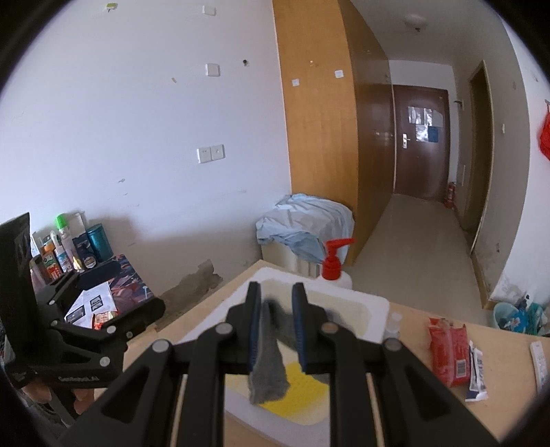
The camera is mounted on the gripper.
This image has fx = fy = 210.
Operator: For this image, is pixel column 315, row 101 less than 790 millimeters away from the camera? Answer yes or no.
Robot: no
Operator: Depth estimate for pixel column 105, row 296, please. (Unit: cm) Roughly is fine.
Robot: 45
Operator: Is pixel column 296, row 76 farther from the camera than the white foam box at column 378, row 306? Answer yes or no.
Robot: yes
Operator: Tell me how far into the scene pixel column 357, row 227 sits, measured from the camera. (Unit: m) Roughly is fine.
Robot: 1.62
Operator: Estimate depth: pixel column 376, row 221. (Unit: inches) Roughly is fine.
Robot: 89
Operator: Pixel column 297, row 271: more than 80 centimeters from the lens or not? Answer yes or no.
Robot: yes
